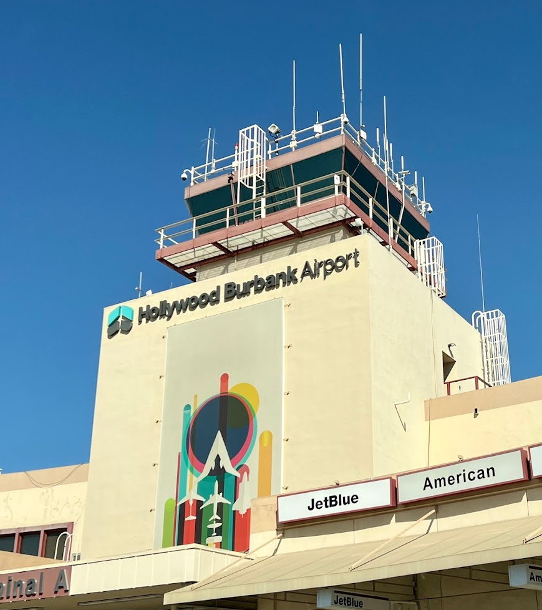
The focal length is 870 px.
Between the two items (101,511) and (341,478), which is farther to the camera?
(101,511)

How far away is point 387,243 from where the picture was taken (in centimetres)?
3145

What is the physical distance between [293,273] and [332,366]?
12.1ft

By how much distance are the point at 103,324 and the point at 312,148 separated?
1014 cm

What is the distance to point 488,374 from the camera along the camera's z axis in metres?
33.7

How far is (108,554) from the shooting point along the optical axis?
28.1 meters

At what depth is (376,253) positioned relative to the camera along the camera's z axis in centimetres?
2680

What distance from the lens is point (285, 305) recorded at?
27560 mm

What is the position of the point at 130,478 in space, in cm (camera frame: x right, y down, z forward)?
(-465, 573, 2867)

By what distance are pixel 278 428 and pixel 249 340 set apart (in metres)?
3.26

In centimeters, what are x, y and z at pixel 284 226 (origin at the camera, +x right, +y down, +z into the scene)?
(46, -276, 3057)

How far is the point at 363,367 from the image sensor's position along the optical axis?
25136 millimetres

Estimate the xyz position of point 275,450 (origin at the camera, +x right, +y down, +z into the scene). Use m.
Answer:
(0.13, 4.35, 25.94)

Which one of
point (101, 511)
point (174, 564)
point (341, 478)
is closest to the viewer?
point (174, 564)

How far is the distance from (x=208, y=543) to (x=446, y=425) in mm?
8120

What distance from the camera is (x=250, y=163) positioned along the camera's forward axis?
33.7m

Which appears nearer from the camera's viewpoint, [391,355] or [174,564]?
[174,564]

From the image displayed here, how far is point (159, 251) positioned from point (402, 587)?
18.3 metres

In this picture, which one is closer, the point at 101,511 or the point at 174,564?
the point at 174,564

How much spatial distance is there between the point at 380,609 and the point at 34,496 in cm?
2187

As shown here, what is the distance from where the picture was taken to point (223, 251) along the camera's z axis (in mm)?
32125

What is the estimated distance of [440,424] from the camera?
2709cm

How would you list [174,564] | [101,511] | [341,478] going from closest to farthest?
[174,564] → [341,478] → [101,511]
